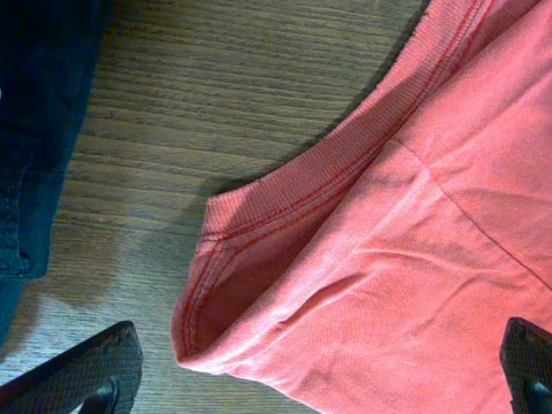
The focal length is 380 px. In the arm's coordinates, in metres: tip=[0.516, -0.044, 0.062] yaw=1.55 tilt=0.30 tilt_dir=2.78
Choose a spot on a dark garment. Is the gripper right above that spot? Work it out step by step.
Dark garment: pixel (48, 30)
Spot straight below the gripper: (307, 266)
Error right in the picture ≈ -0.079 m
Error up in the picture ≈ 0.082 m
Picture right, in the arm's axes = (cos(yaw), sin(yaw)) = (cos(1.55), sin(1.55)) = (0.021, 1.000)
Picture up, in the arm's axes = (-sin(yaw), cos(yaw)) = (-1.000, 0.021)
Move = error right × picture right + error up × picture up = -0.079 × (0.021, 1.000) + 0.082 × (-1.000, 0.021) = (-0.084, -0.077) m
Goal = tip + move = (0.516, -0.044) + (-0.084, -0.077) = (0.432, -0.121) m
Length of the move = √((-0.084)² + (-0.077)²) = 0.114 m
Lined up (within 0.02 m)? 0.114 ≥ 0.02, so no
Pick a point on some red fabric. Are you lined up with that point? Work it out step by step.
Red fabric: pixel (485, 206)
Spot straight below the gripper: (307, 266)
Error right in the picture ≈ 0.079 m
Error up in the picture ≈ 0.023 m
Picture right, in the arm's axes = (cos(yaw), sin(yaw)) = (cos(1.55), sin(1.55)) = (0.021, 1.000)
Picture up, in the arm's axes = (-sin(yaw), cos(yaw)) = (-1.000, 0.021)
Move = error right × picture right + error up × picture up = 0.079 × (0.021, 1.000) + 0.023 × (-1.000, 0.021) = (-0.021, 0.079) m
Goal = tip + move = (0.516, -0.044) + (-0.021, 0.079) = (0.495, 0.035) m
Length of the move = √((-0.021)² + 0.079²) = 0.082 m
Lined up (within 0.02 m)? 0.082 ≥ 0.02, so no
